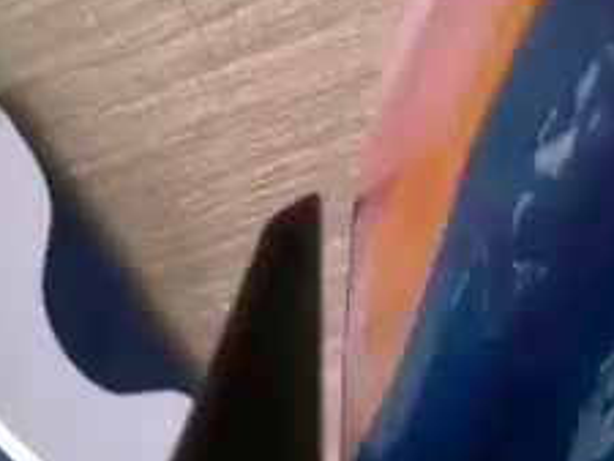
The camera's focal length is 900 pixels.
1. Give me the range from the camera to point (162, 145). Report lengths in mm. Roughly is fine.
194 mm
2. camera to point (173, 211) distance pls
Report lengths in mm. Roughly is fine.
199 mm
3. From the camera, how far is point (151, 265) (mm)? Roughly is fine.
204 mm
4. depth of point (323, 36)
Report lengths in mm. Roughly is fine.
174 mm
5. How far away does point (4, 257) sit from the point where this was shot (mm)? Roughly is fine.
168 mm
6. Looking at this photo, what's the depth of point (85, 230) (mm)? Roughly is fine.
197 mm
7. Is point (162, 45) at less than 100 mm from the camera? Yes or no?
no
